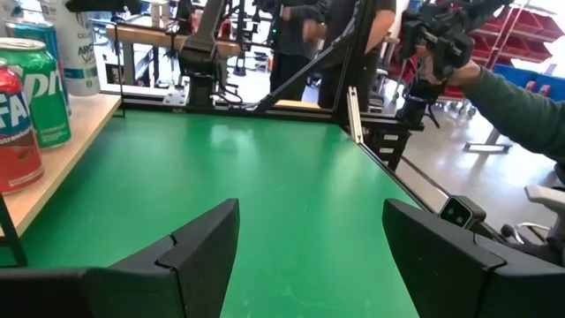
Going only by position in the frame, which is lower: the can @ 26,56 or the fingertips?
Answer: The fingertips.
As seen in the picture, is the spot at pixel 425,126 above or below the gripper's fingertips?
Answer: Above.
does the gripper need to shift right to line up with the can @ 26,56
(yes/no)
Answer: No.
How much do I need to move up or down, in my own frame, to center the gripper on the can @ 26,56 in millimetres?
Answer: Up 59 millimetres.
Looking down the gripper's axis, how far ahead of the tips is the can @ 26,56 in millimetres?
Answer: About 229 millimetres.
